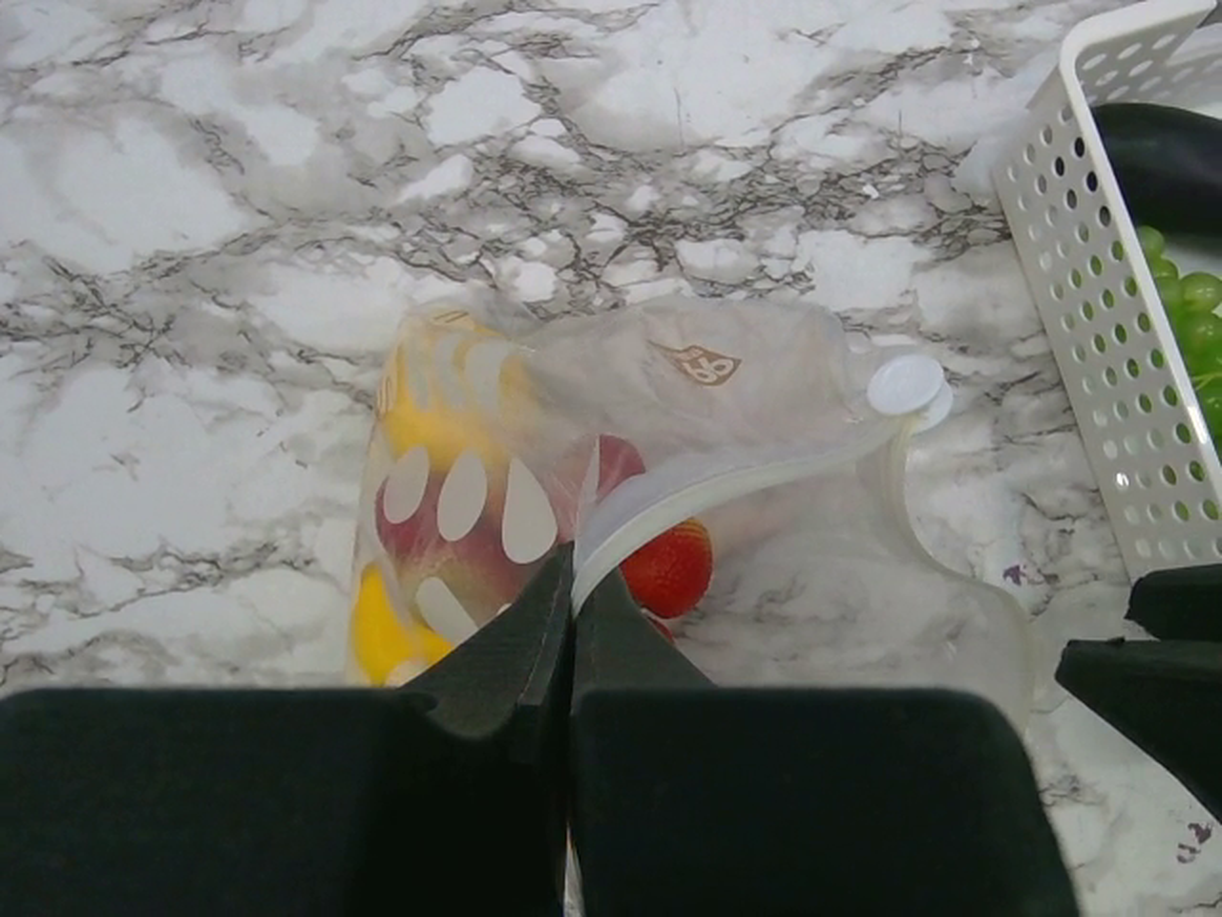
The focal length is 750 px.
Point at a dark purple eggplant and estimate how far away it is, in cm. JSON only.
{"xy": [1165, 151], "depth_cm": 31.3}
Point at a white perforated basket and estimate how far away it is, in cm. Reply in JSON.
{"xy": [1152, 453], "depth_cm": 29.7}
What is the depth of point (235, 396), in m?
0.369
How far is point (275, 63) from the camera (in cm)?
38.8
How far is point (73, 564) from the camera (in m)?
0.364
